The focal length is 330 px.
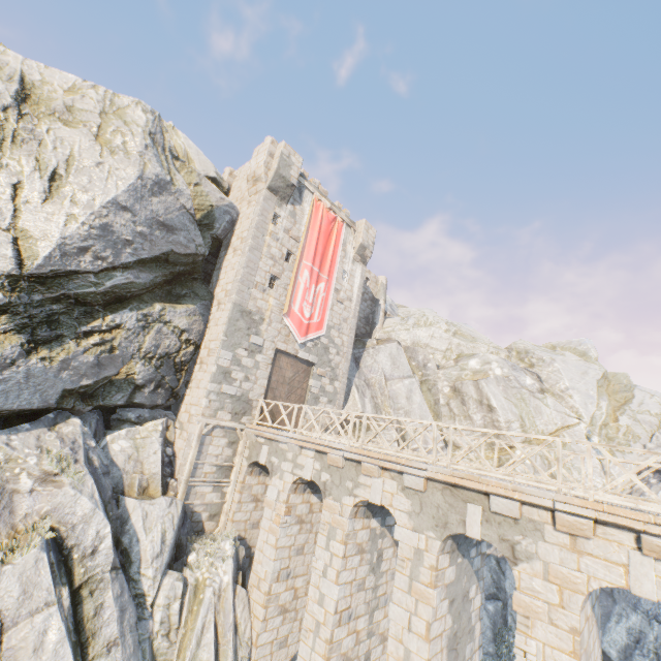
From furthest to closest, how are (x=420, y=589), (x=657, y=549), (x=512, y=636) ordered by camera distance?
(x=512, y=636) > (x=420, y=589) > (x=657, y=549)

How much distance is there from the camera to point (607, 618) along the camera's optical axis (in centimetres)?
1473

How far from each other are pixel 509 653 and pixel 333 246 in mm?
21792

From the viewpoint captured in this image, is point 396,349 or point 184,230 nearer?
point 184,230

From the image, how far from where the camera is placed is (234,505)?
14422 mm

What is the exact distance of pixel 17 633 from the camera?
7.61 m

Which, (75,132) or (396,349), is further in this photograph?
(396,349)

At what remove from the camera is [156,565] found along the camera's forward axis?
1083 cm

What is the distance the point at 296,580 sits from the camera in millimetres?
12773

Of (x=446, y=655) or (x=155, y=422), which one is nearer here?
(x=446, y=655)

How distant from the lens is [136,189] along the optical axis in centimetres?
1268

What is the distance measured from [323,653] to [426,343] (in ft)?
74.7

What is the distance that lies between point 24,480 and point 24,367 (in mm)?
3191

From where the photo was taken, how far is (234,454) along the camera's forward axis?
15.1 metres

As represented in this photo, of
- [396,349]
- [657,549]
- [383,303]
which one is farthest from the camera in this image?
[383,303]

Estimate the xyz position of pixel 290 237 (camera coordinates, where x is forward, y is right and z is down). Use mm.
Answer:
(18406, -2215, -5206)

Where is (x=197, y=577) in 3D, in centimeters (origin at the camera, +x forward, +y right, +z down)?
(1181, -474, 884)

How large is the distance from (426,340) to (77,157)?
83.9 ft

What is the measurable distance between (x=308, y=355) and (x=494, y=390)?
50.0ft

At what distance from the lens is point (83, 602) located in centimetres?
885

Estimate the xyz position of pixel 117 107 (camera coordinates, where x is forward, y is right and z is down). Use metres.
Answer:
(14.02, -9.05, -9.44)

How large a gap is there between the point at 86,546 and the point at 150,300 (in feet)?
28.6

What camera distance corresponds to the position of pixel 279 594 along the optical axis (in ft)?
39.8
